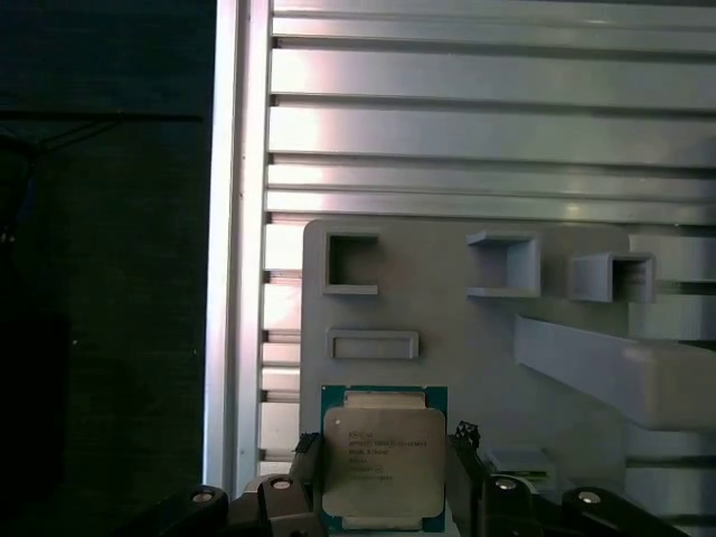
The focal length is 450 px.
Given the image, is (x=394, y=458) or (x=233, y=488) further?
(x=233, y=488)

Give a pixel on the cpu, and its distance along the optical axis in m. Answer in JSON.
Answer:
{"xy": [383, 453], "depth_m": 0.154}

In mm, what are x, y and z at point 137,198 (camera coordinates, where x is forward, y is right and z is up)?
(1123, -560, 194)

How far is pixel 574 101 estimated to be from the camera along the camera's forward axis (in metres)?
0.300

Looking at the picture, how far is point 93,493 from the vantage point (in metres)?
1.119

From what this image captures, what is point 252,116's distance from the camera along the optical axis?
0.297m

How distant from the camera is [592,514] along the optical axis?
101mm

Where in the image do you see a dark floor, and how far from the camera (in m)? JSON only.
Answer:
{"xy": [102, 281], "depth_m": 1.120}

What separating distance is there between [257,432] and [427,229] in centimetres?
17.7

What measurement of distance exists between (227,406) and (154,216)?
95.9 cm

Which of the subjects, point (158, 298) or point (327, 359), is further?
point (158, 298)

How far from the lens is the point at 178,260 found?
1.122 meters

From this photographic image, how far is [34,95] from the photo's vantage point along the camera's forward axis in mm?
1130

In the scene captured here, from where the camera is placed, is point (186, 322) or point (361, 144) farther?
point (186, 322)

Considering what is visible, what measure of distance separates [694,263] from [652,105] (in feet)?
0.367

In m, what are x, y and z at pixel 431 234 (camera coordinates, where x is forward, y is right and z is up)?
(0.292, 0.049, 0.026)

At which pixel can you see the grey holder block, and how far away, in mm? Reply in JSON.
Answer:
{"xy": [448, 324], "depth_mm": 292}

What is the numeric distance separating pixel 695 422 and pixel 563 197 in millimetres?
181

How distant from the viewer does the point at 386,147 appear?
0.298 meters

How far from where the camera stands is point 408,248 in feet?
0.959
